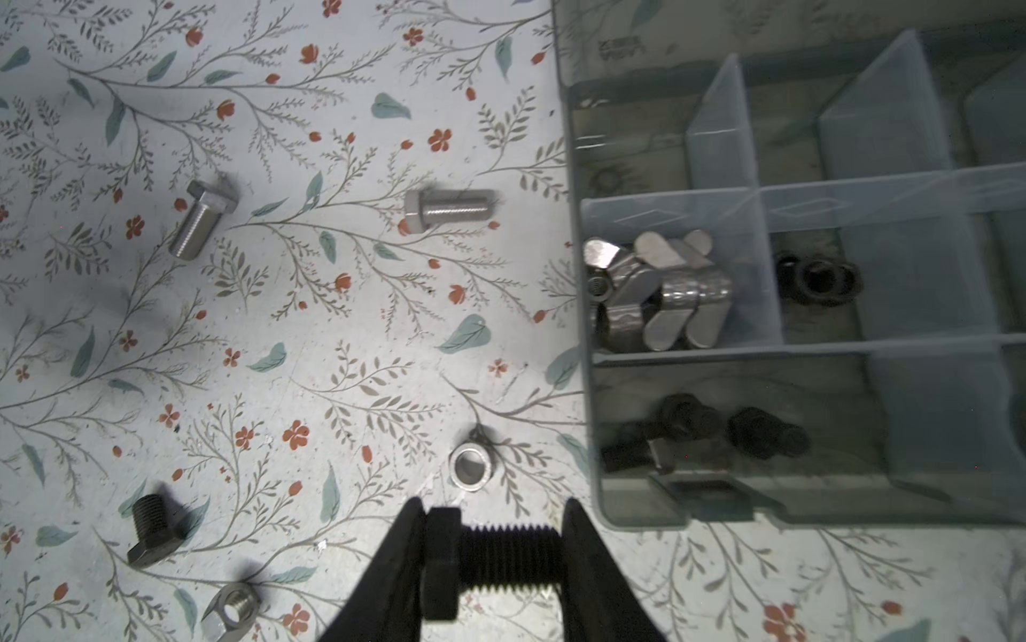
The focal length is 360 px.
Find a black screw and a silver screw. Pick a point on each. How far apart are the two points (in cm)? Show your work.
Black screw: pixel (158, 538), depth ~ 20.8 cm
Silver screw: pixel (429, 208), depth ~ 21.6 cm
Difference in the image plane ~ 23.9 cm
Depth difference = 21.6 - 20.8 = 0.8 cm
Distance = sqrt(difference in the image plane**2 + depth difference**2) = sqrt(23.9**2 + 0.8**2) = 23.9 cm
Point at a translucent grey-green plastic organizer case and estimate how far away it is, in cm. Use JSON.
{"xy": [899, 389], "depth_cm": 16.8}
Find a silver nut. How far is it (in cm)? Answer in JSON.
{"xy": [233, 609], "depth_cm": 19.7}
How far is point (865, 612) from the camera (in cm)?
17.2
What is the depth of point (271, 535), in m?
0.216
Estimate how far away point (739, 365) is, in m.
0.195
